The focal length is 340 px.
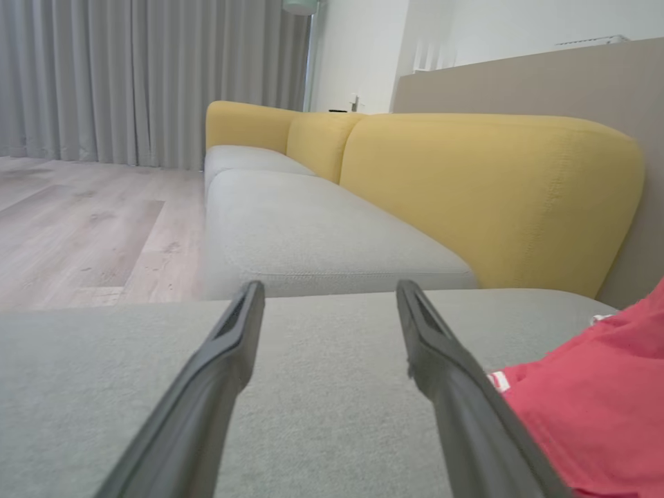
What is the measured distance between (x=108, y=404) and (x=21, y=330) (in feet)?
0.499

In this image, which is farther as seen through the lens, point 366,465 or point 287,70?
point 287,70

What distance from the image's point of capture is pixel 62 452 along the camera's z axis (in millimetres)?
182

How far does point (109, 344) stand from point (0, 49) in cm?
376.3

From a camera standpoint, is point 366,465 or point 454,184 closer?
point 366,465

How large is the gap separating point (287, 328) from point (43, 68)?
3.691 metres

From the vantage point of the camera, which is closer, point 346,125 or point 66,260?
point 66,260

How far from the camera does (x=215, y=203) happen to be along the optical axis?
1.034 metres

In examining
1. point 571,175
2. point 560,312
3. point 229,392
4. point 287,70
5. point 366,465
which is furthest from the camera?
point 287,70

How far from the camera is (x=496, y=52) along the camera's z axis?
5.007ft

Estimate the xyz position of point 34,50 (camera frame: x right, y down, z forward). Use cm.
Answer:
(-242.5, -163.1, 266.2)

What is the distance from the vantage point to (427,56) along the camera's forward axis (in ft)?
5.864

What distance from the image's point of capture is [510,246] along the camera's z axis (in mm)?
736

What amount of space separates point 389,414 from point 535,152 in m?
0.675

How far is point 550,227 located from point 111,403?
771 millimetres

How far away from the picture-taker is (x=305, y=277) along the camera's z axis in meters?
0.592

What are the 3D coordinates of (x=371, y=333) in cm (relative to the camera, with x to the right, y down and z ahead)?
(4.1, 8.7, 34.8)

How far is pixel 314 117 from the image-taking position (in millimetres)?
2151

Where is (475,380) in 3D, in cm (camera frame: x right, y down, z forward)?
(2.9, 2.7, 6.8)

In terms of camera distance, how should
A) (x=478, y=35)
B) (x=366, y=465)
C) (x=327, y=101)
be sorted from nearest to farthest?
(x=366, y=465), (x=478, y=35), (x=327, y=101)

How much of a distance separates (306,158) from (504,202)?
5.200 feet

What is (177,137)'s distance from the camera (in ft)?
10.603

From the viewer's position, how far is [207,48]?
308.0cm
